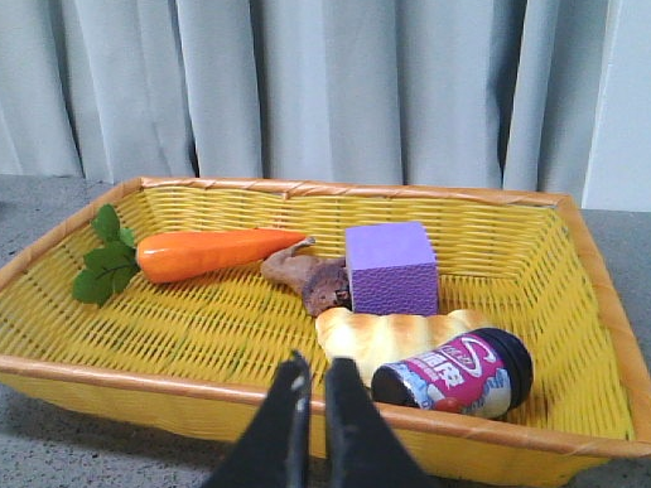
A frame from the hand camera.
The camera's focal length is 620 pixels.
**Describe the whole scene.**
A yellow woven basket with a brown rim sits on a speckled grey surface in front of pale grey-blue curtains. Inside it are a carrot with green leaves, a purple block, a brown item shaped like a roast drumstick, a bread-like item and a dark container with a pink label. Dark gripper fingers reach in from the bottom edge.

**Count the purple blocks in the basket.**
There is one purple block in the basket.

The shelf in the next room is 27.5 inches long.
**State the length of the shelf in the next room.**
The shelf in the next room is 27.5 inches long.

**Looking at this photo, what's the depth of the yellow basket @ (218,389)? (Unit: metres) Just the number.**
0.293

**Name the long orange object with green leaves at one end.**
A toy carrot

